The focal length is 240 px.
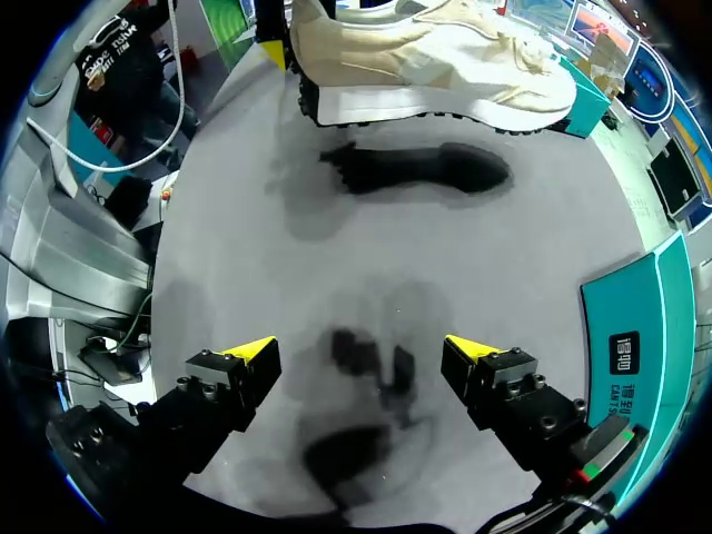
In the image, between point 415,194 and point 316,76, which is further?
point 415,194

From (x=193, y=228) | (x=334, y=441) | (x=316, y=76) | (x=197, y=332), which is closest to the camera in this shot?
(x=316, y=76)

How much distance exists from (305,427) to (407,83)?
0.330 metres

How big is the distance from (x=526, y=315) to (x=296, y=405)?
279 mm

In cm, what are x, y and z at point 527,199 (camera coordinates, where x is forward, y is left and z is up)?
(27.3, -24.2, 8.1)

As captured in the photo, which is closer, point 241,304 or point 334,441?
point 334,441

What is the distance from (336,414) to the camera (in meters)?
0.202

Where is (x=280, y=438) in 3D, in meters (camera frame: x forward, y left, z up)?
(0.191, 0.088, -0.203)

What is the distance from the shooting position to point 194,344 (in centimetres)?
23.0

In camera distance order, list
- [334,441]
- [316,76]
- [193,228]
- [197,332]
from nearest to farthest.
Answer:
1. [316,76]
2. [334,441]
3. [197,332]
4. [193,228]

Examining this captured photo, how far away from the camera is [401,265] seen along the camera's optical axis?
25.2 centimetres

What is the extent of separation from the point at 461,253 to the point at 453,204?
65 mm

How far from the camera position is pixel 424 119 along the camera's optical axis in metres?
0.330

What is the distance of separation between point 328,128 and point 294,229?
0.181 metres

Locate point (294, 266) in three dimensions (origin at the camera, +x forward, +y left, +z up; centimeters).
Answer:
(25.8, 7.5, -1.2)

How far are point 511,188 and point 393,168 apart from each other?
17.5 centimetres

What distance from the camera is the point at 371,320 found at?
0.769 ft

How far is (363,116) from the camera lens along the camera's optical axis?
16.3cm

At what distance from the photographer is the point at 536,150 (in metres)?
0.306

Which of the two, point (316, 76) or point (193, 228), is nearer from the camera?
point (316, 76)

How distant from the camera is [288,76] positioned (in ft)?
1.352

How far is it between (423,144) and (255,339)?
340 mm

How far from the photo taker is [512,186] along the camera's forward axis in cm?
28.1
